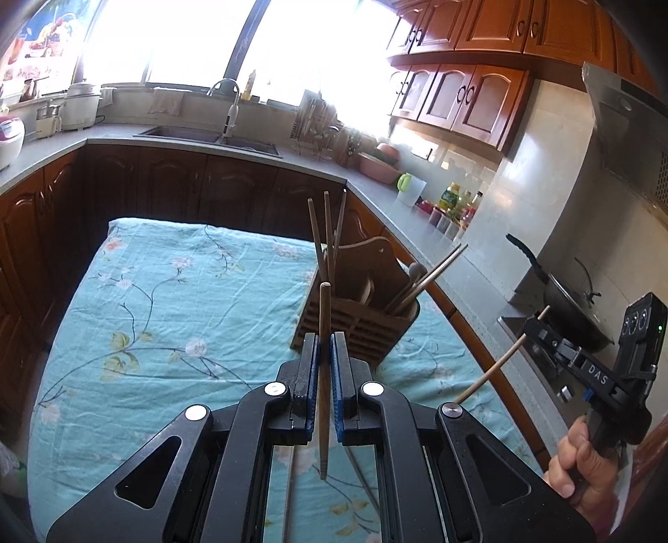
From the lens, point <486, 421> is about 348 millimeters away.
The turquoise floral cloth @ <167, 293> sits 360 millimeters from the camera.
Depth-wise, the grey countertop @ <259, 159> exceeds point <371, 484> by 879 millimeters.
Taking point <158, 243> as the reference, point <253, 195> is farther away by 771 millimeters.
